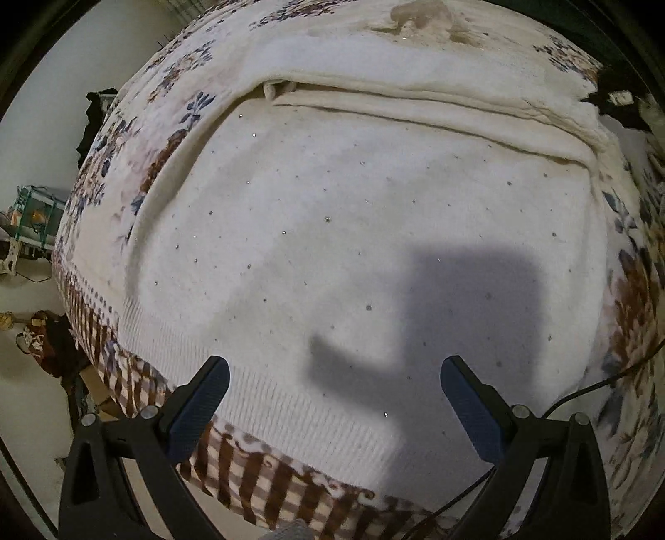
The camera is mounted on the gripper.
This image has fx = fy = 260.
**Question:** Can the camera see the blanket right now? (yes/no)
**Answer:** yes

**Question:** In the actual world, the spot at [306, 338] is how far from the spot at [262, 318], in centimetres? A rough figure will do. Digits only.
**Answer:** 4

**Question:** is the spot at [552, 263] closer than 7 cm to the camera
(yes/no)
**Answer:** no

